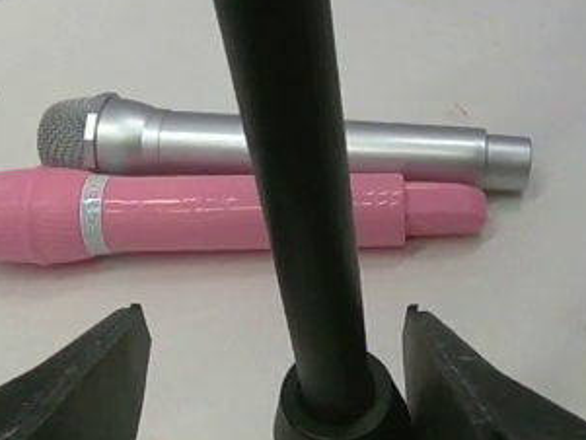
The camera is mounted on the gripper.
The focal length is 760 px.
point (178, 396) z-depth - 30.2cm.
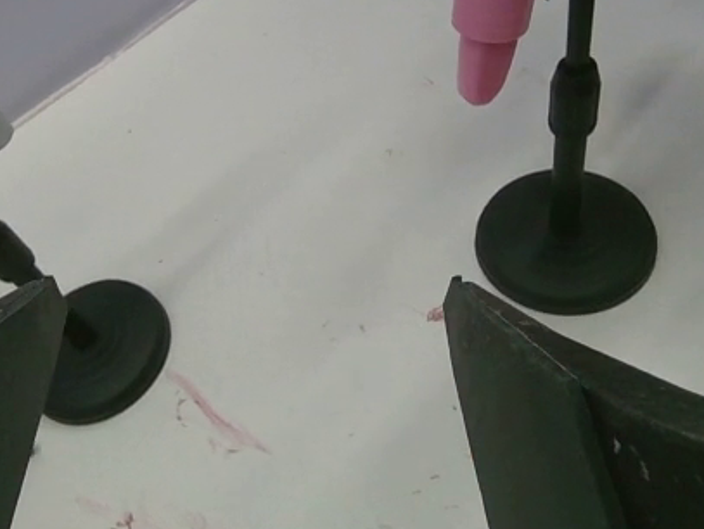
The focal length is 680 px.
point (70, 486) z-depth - 42.1cm.
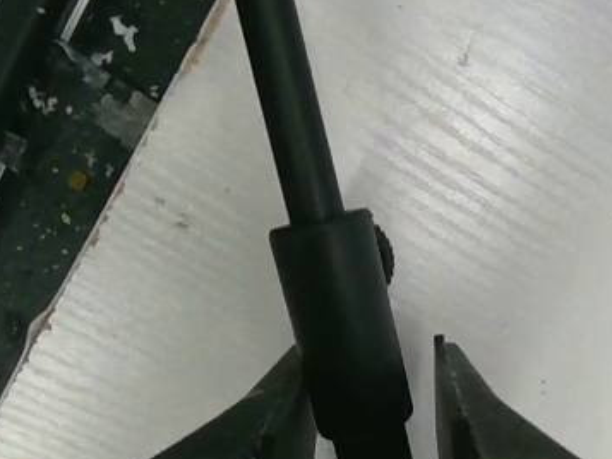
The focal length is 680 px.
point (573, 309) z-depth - 16.6cm.
